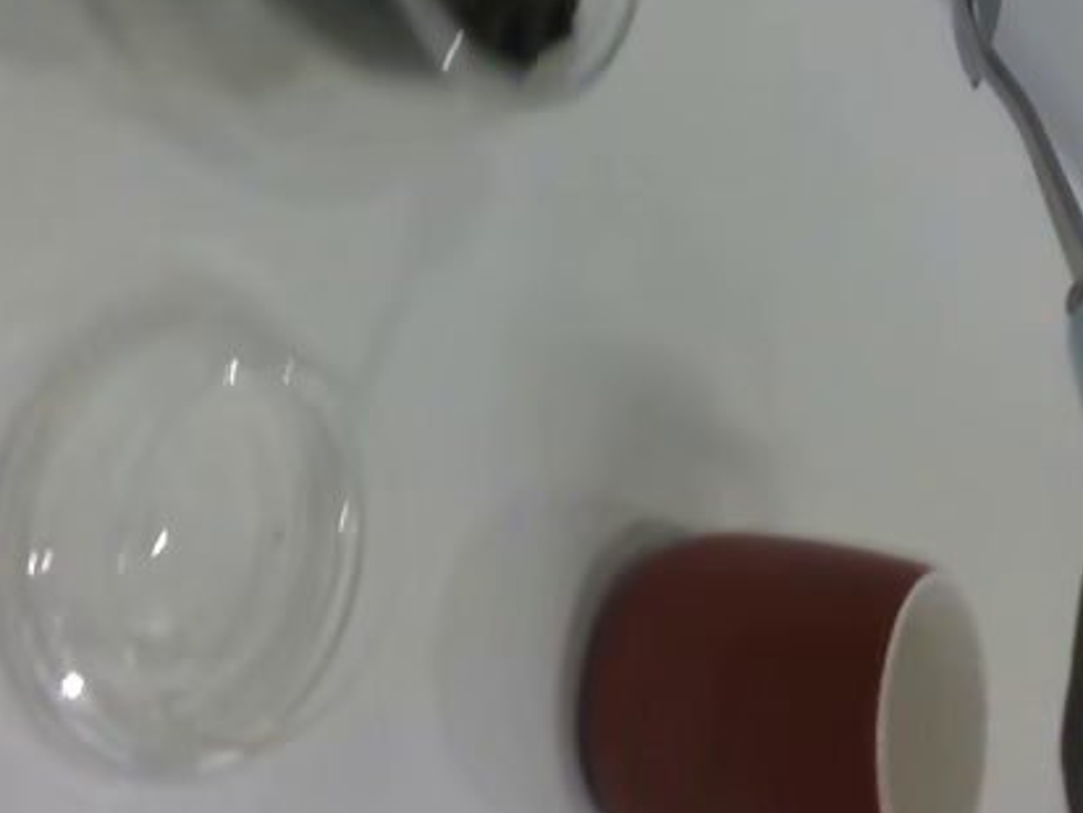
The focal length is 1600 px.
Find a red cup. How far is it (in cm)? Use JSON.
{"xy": [782, 693], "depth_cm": 40.4}
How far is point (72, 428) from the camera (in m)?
0.292
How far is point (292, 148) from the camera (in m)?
0.339
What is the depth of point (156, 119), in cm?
30.8
